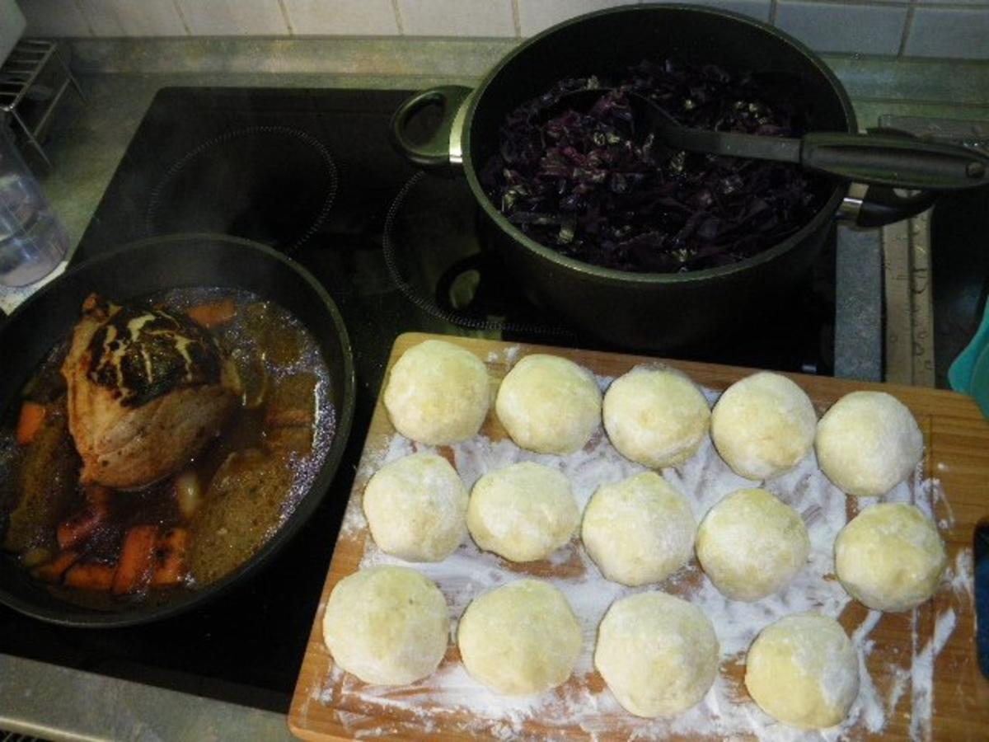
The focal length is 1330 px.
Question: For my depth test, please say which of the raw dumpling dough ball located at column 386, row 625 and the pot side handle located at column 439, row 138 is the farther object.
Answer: pot side handle

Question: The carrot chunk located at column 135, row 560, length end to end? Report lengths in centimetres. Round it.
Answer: 5

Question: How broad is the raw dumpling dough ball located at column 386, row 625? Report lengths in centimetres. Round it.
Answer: 7

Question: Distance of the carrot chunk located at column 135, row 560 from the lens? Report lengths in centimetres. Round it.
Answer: 86

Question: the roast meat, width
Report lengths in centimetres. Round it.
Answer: 12

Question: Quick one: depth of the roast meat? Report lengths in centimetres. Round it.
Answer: 87

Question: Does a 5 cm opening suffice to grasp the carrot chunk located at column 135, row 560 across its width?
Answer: yes

